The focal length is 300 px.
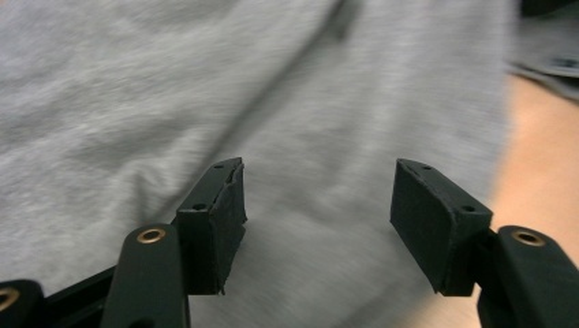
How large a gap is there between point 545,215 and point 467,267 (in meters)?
0.085

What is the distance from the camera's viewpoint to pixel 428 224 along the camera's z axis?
7.9 cm

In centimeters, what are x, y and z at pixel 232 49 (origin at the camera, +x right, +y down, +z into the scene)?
(-3.2, -6.4, 16.6)

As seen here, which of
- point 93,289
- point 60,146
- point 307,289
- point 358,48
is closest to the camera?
point 93,289

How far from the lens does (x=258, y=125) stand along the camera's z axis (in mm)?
148

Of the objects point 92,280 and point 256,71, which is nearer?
point 92,280

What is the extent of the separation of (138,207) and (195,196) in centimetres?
6.3

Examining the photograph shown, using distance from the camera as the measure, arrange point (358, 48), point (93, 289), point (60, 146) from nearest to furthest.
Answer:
point (93, 289) < point (60, 146) < point (358, 48)

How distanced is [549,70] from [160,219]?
0.218 m

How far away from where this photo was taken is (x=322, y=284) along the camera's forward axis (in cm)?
11.4

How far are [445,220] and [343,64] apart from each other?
0.118m

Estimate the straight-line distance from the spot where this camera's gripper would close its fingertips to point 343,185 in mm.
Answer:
24

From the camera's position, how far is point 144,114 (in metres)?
0.144

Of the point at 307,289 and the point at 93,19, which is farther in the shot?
the point at 93,19

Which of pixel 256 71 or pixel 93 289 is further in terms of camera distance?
pixel 256 71

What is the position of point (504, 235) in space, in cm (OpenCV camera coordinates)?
(4.7, 1.5, 6.4)

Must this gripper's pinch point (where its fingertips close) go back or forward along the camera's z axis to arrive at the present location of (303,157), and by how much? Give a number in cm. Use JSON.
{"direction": "forward", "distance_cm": 2.3}

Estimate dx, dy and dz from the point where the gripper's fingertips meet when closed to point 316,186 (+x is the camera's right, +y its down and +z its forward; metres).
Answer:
(0.002, 0.002, 0.018)

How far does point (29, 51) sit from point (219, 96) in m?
0.117

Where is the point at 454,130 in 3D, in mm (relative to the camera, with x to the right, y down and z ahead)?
(82, -17, 147)

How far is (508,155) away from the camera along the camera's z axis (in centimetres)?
14.0

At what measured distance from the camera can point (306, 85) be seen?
0.524ft

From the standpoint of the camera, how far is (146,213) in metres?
0.124

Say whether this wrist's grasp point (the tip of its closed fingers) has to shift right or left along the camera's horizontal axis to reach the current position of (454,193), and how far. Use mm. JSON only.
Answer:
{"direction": "right", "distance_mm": 33}

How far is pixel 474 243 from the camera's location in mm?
69

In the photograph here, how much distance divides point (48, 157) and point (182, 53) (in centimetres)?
8.3

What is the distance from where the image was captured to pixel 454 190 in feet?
0.254
